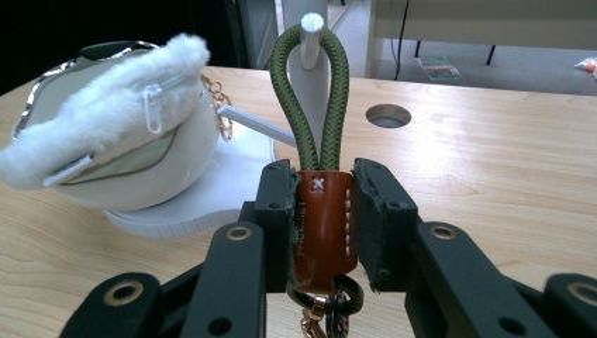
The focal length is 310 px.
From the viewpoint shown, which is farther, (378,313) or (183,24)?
(183,24)

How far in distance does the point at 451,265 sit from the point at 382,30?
146.8cm

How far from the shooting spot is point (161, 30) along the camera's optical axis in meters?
1.25

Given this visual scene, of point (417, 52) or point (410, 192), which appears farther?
point (417, 52)

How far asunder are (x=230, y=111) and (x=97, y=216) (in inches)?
7.11

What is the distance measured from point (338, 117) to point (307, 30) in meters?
0.03

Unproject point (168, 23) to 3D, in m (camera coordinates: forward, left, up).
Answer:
(1.260, 0.537, 0.603)

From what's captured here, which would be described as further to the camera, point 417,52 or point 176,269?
point 417,52

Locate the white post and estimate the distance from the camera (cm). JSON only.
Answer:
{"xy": [310, 42], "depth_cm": 10.8}

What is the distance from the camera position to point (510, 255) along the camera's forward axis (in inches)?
8.26

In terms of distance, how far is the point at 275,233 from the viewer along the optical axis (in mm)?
75

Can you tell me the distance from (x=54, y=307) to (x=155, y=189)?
10.3 centimetres

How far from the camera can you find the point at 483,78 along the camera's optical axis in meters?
1.72

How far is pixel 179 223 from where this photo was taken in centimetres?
23.4

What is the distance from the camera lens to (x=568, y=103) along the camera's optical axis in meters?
0.34

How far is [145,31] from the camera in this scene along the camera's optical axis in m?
1.20

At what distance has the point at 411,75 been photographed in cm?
179.2

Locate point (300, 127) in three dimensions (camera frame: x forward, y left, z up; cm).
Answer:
(10.4, -0.1, 1.4)
